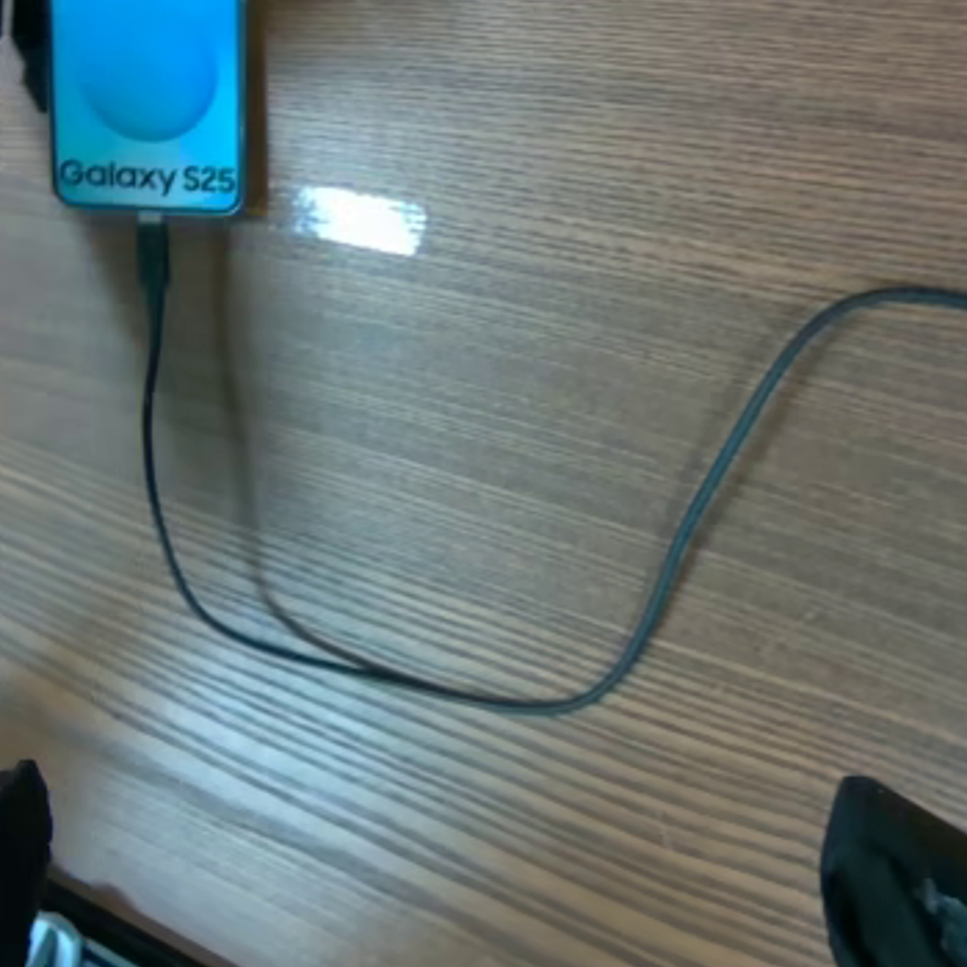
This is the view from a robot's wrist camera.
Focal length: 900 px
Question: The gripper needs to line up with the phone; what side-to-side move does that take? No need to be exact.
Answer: My estimate is 111 mm to the left.

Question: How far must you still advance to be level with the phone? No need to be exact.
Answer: Close to 303 mm.

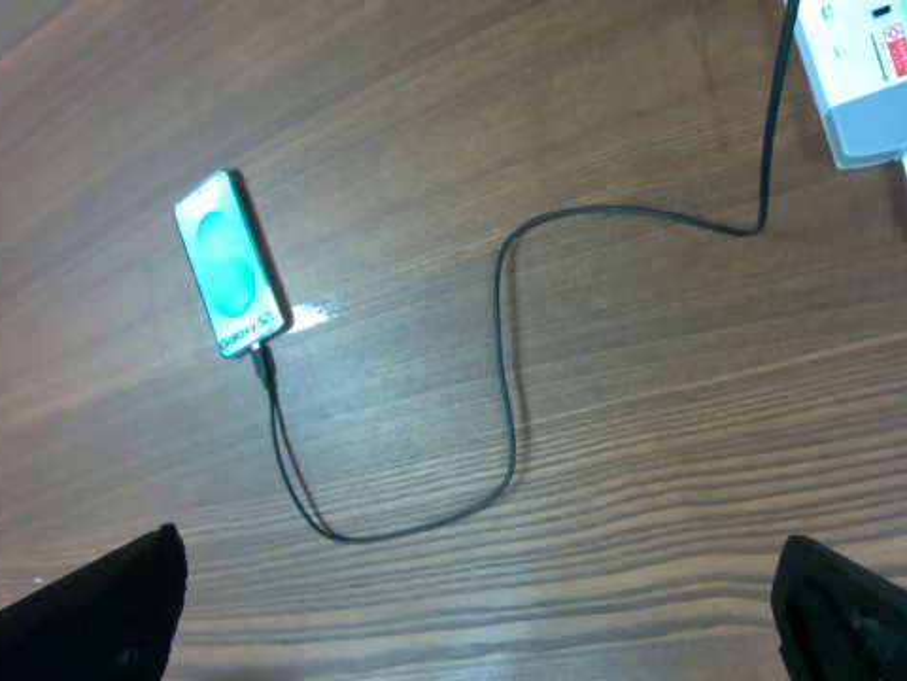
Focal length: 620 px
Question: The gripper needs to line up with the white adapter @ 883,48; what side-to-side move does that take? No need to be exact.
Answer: My estimate is 206 mm to the right.

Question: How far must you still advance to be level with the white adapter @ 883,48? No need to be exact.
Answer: Close to 276 mm.

